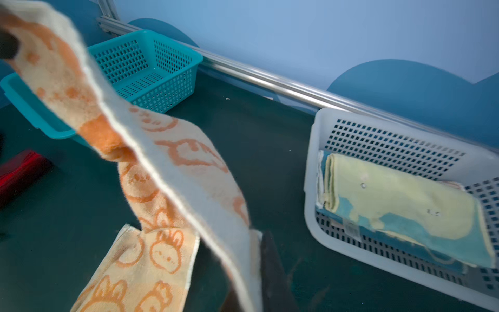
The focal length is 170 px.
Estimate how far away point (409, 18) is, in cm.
31.9
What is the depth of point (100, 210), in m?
0.321
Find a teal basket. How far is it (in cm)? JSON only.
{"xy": [148, 65], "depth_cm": 57.1}
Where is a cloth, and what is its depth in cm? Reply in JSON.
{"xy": [406, 206], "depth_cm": 30.8}
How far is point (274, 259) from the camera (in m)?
0.073
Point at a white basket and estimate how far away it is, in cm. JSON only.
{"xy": [378, 141], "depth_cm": 37.8}
